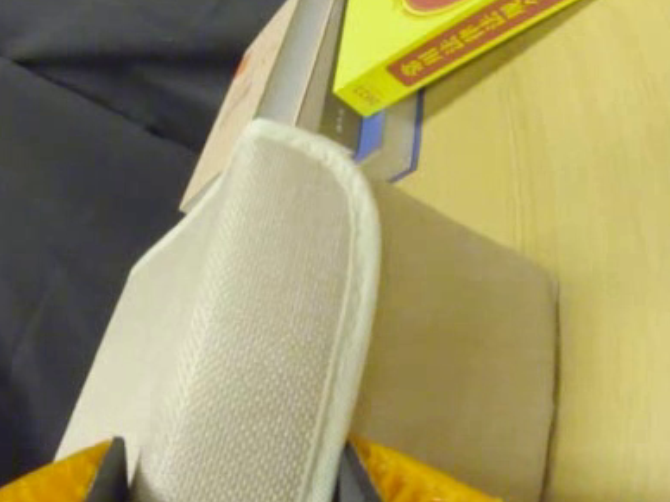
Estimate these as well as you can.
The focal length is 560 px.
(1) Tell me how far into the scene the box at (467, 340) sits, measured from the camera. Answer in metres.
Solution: The box at (467, 340) sits about 0.196m away.
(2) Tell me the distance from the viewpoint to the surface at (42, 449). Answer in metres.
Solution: 0.800m.
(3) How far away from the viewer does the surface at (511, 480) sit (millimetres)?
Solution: The depth is 190mm.
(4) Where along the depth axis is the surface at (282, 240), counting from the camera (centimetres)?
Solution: It's about 15.0cm away.
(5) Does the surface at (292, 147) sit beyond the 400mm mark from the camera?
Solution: No.
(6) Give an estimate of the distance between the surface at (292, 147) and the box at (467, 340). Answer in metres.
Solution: Straight line: 0.100m.
